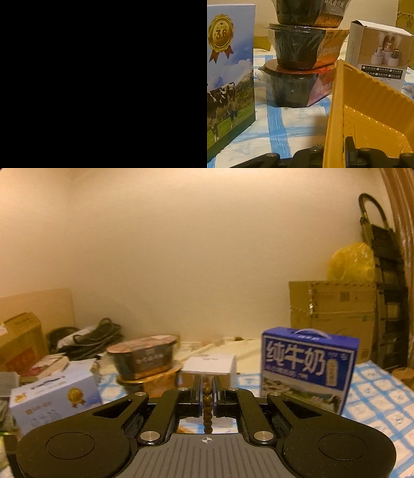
Input: I need to know: is the point at (398, 47) nearer the camera than the gold tray at (372, 95) is?
A: Yes
B: No
Output: B: No
Input: I'd like the distance from the camera to the point at (226, 150).
A: 43.7 centimeters
B: 26.1 centimeters
Output: B: 26.1 centimeters
Input: Give me the depth of the point at (407, 3).
A: 89.0 centimeters
B: 155.0 centimeters
Output: A: 89.0 centimeters
